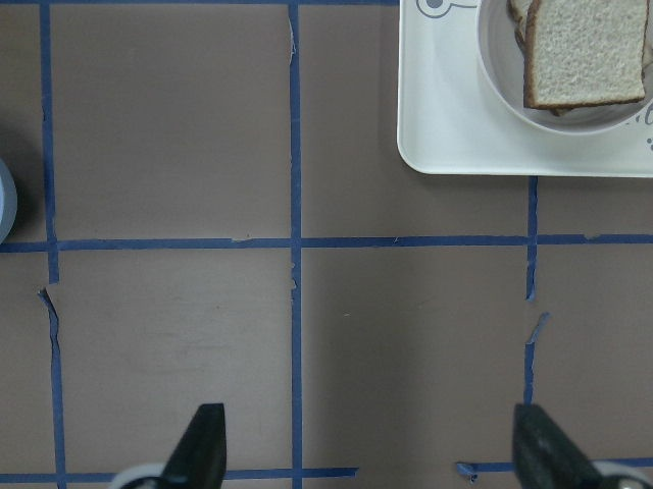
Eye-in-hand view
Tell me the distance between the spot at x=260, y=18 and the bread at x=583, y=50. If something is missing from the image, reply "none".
My estimate is 12.2 inches.
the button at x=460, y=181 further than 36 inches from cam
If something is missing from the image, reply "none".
none
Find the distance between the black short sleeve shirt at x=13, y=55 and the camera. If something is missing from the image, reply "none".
none
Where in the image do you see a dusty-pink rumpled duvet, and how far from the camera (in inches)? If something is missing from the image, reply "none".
none
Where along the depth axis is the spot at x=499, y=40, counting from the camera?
Maybe 18.7 inches.
